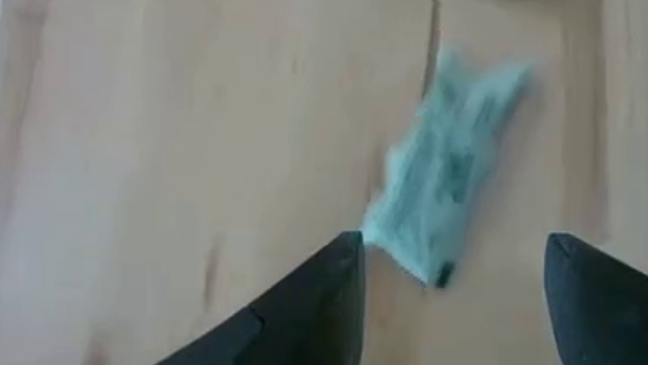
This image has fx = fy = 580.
camera range to the point at [414, 226]	13.5 cm.
camera distance the point at [11, 176] minus the point at [562, 247]	8.4 cm.
measured distance the point at [4, 6] to the point at [11, 176]	5.6 cm.
depth of the point at [160, 0]	17.9 cm.
closest between the point at [398, 340] and the point at [47, 106]	The point at [398, 340].
